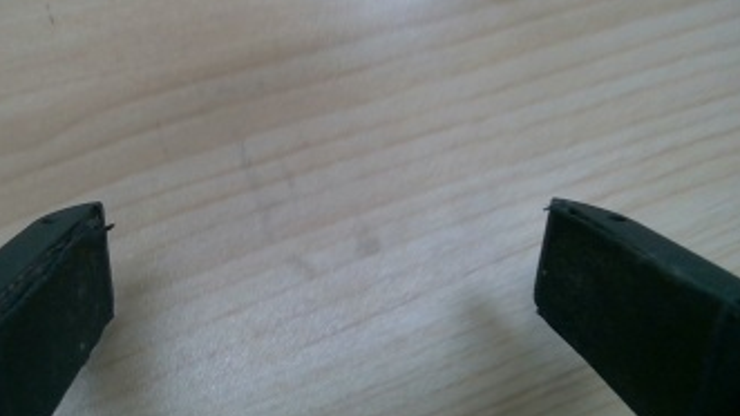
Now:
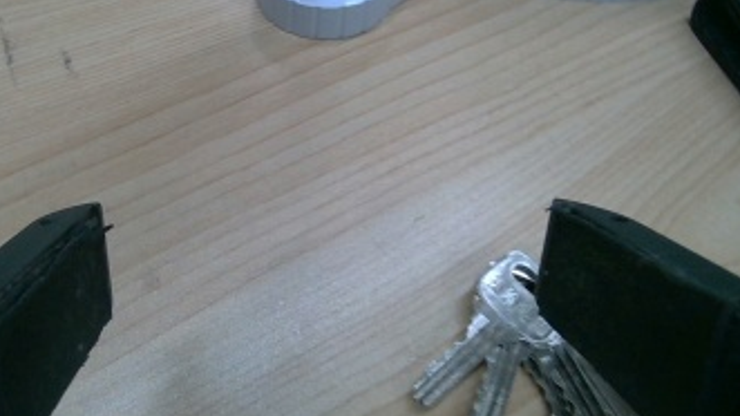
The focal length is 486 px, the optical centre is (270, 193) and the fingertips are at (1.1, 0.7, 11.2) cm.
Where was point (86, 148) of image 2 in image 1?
[275, 68]
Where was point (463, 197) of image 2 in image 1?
out of view
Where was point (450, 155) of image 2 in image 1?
out of view
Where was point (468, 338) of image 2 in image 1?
out of view
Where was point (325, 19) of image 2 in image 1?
out of view
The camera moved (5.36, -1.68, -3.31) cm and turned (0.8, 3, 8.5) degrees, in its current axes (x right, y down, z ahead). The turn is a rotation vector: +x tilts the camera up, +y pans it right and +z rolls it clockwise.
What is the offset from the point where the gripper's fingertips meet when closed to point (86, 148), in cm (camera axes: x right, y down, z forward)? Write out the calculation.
In image 1: (275, 68)
Lens distortion: small
With the camera's turn undone = (275, 68) rotated by (-0.8, -3, -8.5) degrees = (232, 77)
Parallax in x = 232 - 86 = 146 px
Pixels from centre = 232 - 270 = -38 px
Depth = (focal length · move right - pixels from centre · move ahead) / parallax = (486 · 5.36 - (-38) · (-3.31)) / 146 = (2604.96 - 125.78) / 146 = 2479.18 / 146 = 17.0 cm
Right of the camera = (x - centre x) · depth / focal length = (86 - 270) · 17.0 / 486 = -6.4 cm
Down from the camera = (y - centre y) · depth / focal length = (148 - 193) · 17.0 / 486 = -1.6 cm
Offset = (right, down, depth) - fingertips = (-6.4, -1.6, 17.0) - (1.1, 0.7, 11.2) = (-7.5, -2.3, 5.8) cm
Is that point where the fingertips would close? no
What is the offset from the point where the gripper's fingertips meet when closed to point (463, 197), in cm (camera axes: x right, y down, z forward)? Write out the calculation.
In image 1: out of view, so can't triangulate
Estimated depth ≈ 15.8 cm
Right of the camera = (x - centre x) · depth / focal length = (463 - 270) · 15.8 / 486 = 6.3 cm
Down from the camera = (y - centre y) · depth / focal length = (197 - 193) · 15.8 / 486 = 0.1 cm
Offset = (right, down, depth) - fingertips = (6.3, 0.1, 15.8) - (1.1, 0.7, 11.2) = (5.2, -0.6, 4.6) cm
Is that point where the fingertips would close? no
